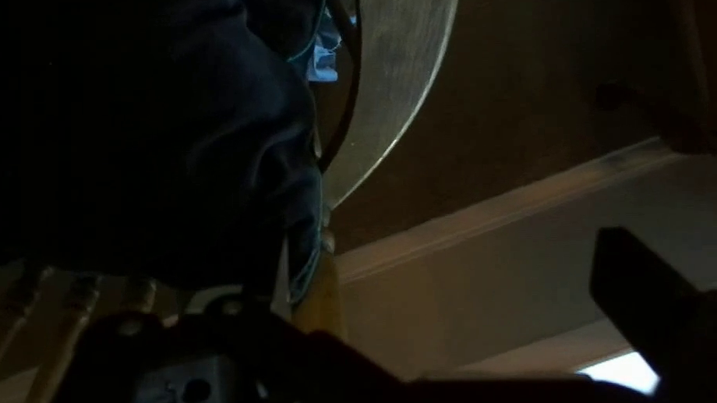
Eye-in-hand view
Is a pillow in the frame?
Yes.

